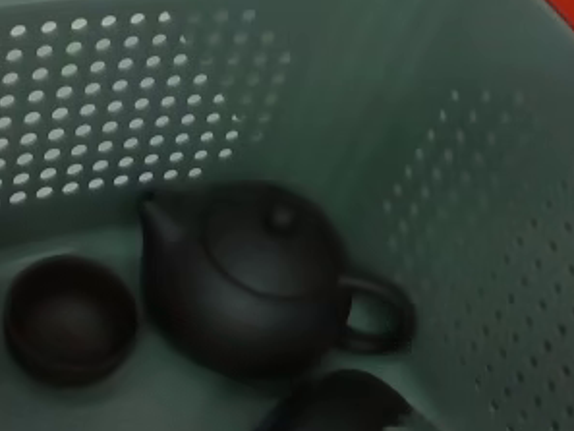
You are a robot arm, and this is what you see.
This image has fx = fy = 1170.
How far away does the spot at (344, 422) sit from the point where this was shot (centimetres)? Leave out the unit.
37.9
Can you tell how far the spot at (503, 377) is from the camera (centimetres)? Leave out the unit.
41.2
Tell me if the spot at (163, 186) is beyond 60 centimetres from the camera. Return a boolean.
False
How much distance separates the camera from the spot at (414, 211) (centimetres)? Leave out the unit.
43.3
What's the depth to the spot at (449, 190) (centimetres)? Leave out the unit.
41.3
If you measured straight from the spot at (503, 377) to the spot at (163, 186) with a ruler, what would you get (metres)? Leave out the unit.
0.142
